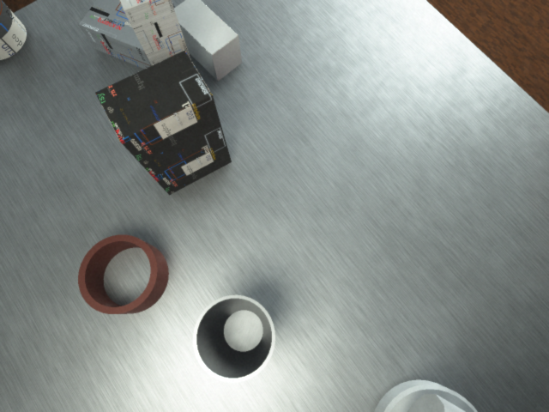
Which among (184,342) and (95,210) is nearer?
(184,342)

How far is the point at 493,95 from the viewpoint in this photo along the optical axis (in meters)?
0.54

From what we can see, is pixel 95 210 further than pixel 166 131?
Yes

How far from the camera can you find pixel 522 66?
65.14 inches

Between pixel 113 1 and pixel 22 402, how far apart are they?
21.30 inches

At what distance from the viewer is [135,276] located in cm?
46.7

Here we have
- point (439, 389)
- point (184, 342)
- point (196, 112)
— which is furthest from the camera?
point (184, 342)

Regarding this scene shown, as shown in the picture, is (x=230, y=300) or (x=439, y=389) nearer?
(x=230, y=300)

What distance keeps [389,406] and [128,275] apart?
1.144 feet

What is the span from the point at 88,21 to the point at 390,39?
0.45 m

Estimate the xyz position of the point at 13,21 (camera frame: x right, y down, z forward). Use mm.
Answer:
(-385, -271, 532)

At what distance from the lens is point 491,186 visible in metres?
0.50

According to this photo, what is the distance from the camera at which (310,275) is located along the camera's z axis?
0.47 metres

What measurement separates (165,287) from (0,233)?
0.780ft

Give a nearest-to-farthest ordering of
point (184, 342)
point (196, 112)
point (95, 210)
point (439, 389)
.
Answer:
point (196, 112)
point (439, 389)
point (184, 342)
point (95, 210)

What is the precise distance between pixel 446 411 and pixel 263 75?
47.5cm

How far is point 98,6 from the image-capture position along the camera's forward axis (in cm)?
52.1

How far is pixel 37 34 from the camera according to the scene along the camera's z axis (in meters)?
0.57

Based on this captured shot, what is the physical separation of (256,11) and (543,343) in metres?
0.62

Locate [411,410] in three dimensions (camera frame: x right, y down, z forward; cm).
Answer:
(13.8, 20.7, 36.5)

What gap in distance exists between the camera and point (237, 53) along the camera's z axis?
0.53m

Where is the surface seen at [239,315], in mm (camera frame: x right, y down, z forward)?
(-43, 136, 450)

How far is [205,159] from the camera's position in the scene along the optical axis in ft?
1.51
